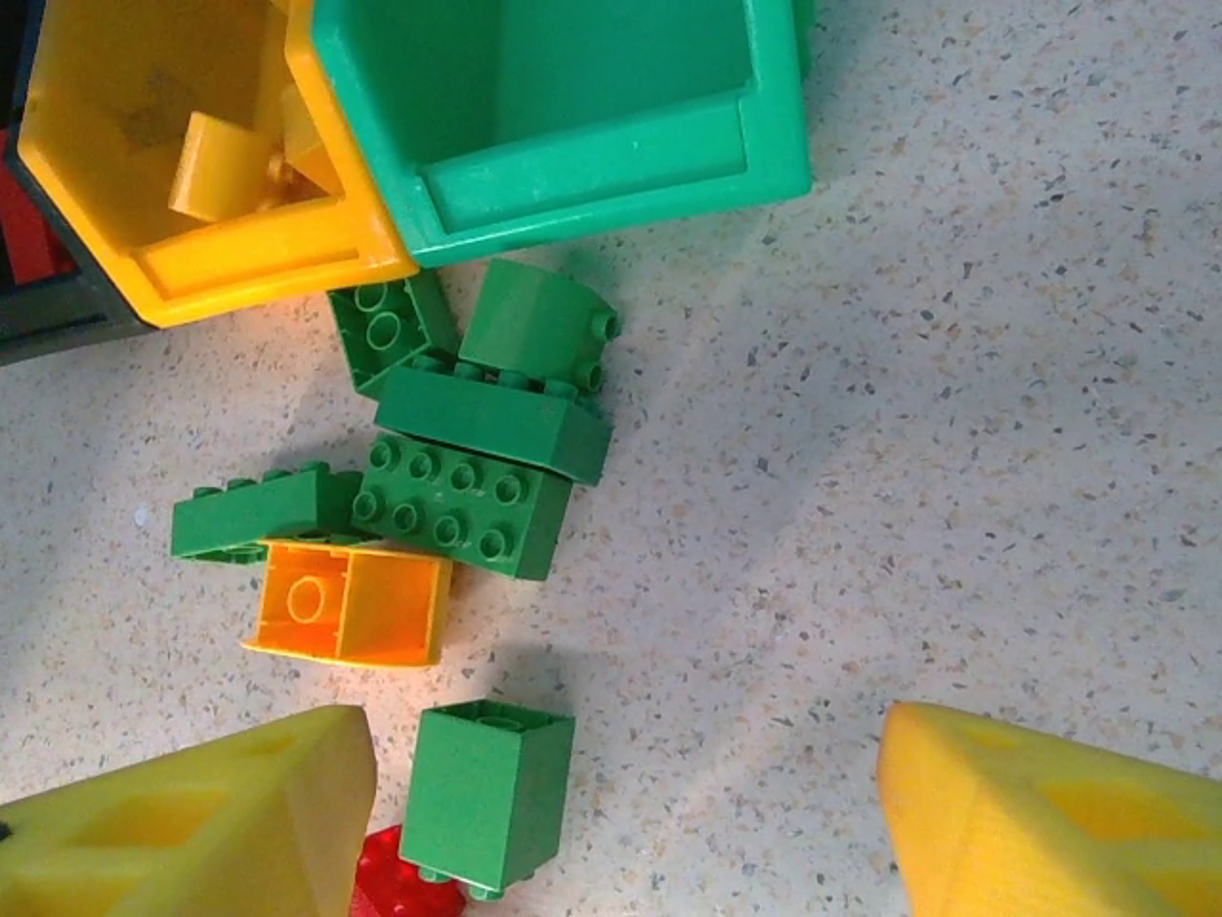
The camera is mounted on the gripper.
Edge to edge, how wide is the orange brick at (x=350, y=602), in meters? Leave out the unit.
0.032
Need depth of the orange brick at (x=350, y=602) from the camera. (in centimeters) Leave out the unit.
20.3
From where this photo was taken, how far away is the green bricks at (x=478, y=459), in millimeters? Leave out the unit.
222
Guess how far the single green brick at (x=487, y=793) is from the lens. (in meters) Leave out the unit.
0.188
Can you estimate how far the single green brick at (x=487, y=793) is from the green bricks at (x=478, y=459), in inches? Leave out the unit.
3.6
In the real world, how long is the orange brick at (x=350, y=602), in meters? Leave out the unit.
0.054
